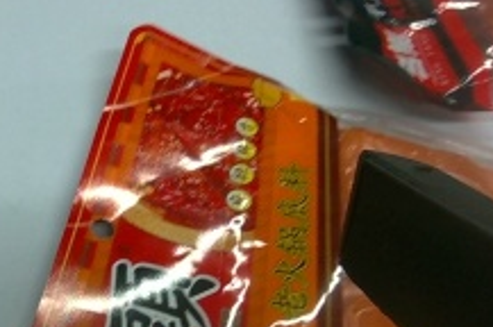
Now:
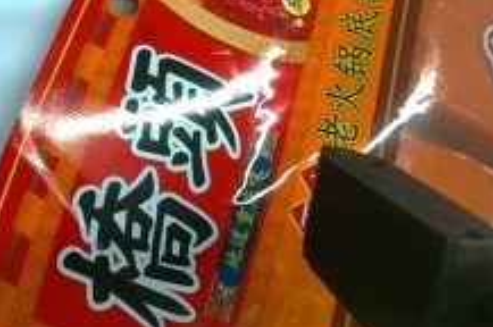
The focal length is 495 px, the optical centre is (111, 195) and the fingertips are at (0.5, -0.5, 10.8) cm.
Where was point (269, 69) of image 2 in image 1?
[224, 258]
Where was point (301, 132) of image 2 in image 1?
[259, 308]
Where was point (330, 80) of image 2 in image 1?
[277, 258]
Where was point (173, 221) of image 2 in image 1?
out of view
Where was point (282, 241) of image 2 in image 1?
out of view
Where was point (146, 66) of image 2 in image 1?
[124, 277]
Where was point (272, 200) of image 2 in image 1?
out of view
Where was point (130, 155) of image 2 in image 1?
out of view
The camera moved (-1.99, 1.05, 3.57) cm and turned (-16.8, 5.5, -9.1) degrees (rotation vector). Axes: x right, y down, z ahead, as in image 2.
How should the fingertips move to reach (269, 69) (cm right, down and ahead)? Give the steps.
Same point in image 1: (224, 258)
Lens distortion: small
Corrected for the turn = (224, 258) rotated by (16.8, -5.5, 9.1) degrees = (175, 126)
Disparity in x = 175 - 269 = -94 px
Pixels from centre = 175 - 111 = 64 px
Depth = (focal length × move right - pixels from centre × move ahead) / disparity = (495 × (-1.99) - 64 × 3.57) / (-94) = (-985.05 - 228.48) / (-94) = -1213.53 / (-94) = 12.9 cm
Right of the camera = (x - centre x) × depth / focal length = (269 - 111) × 12.9 / 495 = 4.1 cm
Down from the camera = (y - centre y) × depth / focal length = (69 - 195) × 12.9 / 495 = -3.3 cm
From the fingertips = (right, down, depth) - fingertips = (4.1, -3.3, 12.9) - (0.5, -0.5, 10.8) = (3.6, -2.8, 2.1) cm
Would closing now pinch that exact spot? no
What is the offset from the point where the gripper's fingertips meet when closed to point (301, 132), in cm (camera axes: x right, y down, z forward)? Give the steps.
Same point in image 1: (259, 308)
Lens distortion: small
Corrected for the turn = (259, 308) rotated by (16.8, -5.5, 9.1) degrees = (198, 178)
Disparity in x = 198 - 301 = -103 px
Pixels from centre = 198 - 111 = 87 px
Depth = (focal length × move right - pixels from centre × move ahead) / disparity = (495 × (-1.99) - 87 × 3.57) / (-103) = (-985.05 - 310.59) / (-103) = -1295.64 / (-103) = 12.6 cm
Right of the camera = (x - centre x) × depth / focal length = (301 - 111) × 12.6 / 495 = 4.8 cm
Down from the camera = (y - centre y) × depth / focal length = (132 - 195) × 12.6 / 495 = -1.6 cm
From the fingertips = (right, down, depth) - fingertips = (4.8, -1.6, 12.6) - (0.5, -0.5, 10.8) = (4.3, -1.1, 1.8) cm
Would closing now pinch that exact spot? no
